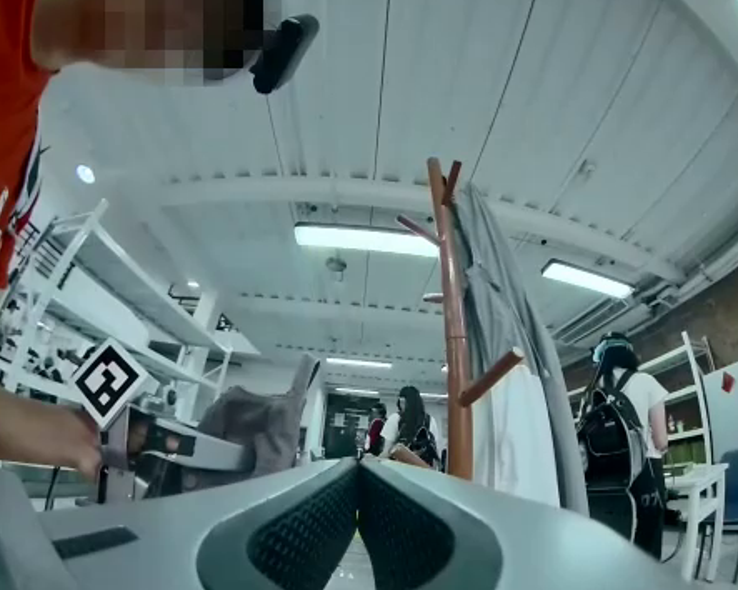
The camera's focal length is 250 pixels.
(1) How far into the scene is the cap at (245, 422), counting from the camera?
Solution: 0.21 metres
(2) Depth of the stand at (455, 334) from the viewer?
Solution: 0.33 metres
(3) Judging from the image, how far is the stand at (455, 334) from the cap at (245, 422)?
Solution: 0.28 metres
(4) Is the point at (370, 179) in excess of 4 metres from the lens? (Y/N)
Solution: N
(5) Which of the point at (217, 105) and the point at (267, 372) is at the greater distance from the camera?
Solution: The point at (267, 372)
(6) Depth estimate for the point at (202, 237), please.
Solution: 2.30 metres
(7) Estimate the distance that separates the point at (553, 360) and the point at (370, 179).
Solution: 1.78 metres
(8) From the viewpoint of this shot, is the point at (387, 189) under 2.6 metres away? (Y/N)
Solution: Y
